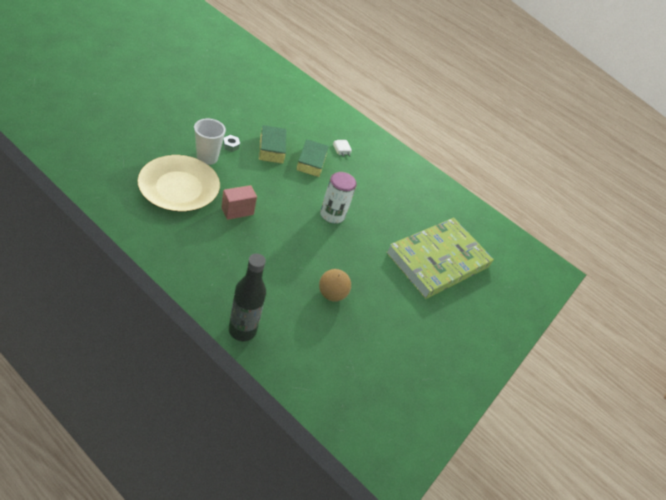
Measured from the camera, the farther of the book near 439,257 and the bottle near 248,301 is the book.
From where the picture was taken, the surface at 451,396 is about 120 cm away.
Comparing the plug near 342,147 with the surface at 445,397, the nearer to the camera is the surface at 445,397.
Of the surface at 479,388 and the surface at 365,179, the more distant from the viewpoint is the surface at 365,179.
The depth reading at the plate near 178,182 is 141 cm.
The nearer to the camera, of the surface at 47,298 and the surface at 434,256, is the surface at 47,298.
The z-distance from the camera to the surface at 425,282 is 135 cm.
